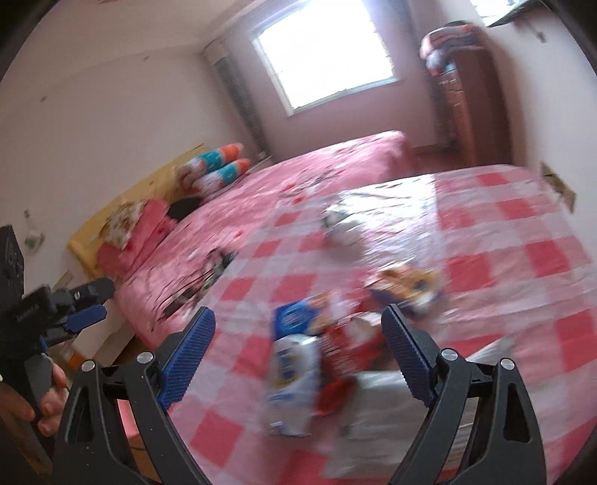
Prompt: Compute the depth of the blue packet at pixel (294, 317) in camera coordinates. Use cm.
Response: 23cm

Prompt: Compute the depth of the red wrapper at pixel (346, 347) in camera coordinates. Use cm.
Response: 18cm

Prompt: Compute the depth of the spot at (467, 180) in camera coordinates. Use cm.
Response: 34cm

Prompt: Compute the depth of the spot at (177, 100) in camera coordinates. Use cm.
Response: 211cm

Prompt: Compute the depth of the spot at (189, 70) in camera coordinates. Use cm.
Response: 217cm

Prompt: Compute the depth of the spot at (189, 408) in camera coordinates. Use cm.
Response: 20cm

